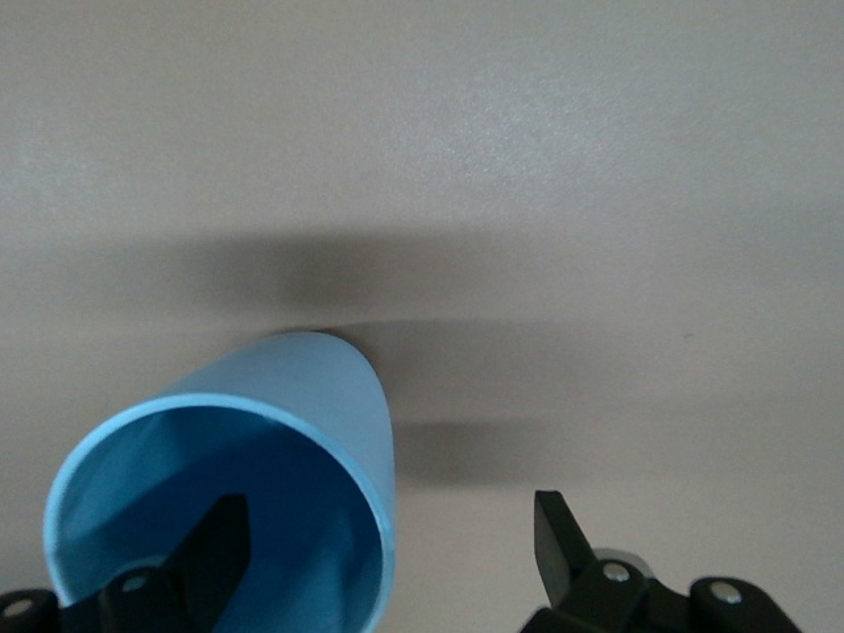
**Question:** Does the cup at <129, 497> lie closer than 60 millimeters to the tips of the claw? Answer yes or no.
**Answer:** no

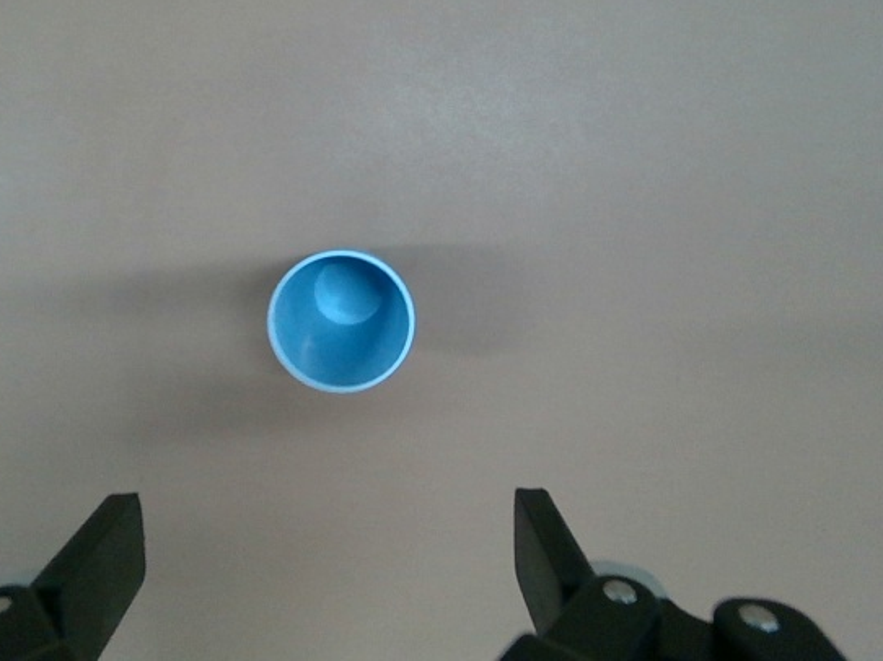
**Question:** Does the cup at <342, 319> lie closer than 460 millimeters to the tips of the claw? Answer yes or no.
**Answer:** yes

